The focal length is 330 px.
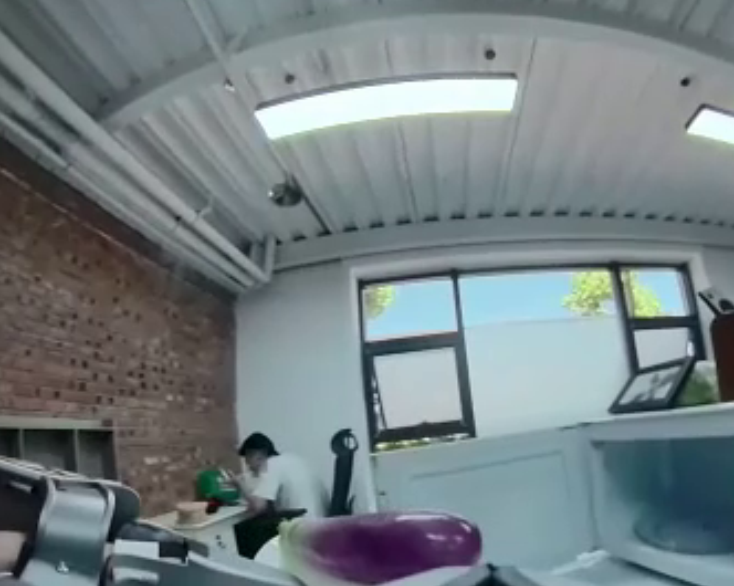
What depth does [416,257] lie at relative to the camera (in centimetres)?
315.8

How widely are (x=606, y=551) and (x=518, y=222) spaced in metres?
2.992

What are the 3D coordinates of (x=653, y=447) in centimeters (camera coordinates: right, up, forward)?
(50.0, -25.3, 39.7)

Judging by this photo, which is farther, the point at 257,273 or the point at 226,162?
the point at 257,273

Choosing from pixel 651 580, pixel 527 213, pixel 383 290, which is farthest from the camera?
pixel 383 290

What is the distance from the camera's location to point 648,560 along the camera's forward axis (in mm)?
243

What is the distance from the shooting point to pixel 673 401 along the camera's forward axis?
32.0 centimetres

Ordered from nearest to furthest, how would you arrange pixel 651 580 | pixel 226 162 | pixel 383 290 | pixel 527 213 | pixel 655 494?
pixel 651 580
pixel 655 494
pixel 226 162
pixel 527 213
pixel 383 290

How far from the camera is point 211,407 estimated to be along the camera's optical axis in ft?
8.954

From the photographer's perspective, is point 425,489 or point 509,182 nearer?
point 425,489

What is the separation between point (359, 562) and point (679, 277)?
4.171m

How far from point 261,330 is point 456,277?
1.907 metres

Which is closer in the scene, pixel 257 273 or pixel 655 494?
pixel 655 494

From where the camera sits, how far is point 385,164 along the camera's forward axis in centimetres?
253.3

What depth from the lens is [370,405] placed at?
3036mm

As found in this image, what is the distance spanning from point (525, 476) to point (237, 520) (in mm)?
1984

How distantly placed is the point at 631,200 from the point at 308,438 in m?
3.611

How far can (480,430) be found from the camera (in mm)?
2655

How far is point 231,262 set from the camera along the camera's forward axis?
2.964 metres

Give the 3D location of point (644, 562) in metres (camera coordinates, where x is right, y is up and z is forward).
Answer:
(0.372, -0.371, 0.249)

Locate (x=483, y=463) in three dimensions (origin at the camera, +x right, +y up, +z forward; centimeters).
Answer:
(15.6, -24.1, 41.3)

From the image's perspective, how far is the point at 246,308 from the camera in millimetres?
3463

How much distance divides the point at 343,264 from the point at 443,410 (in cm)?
165.2
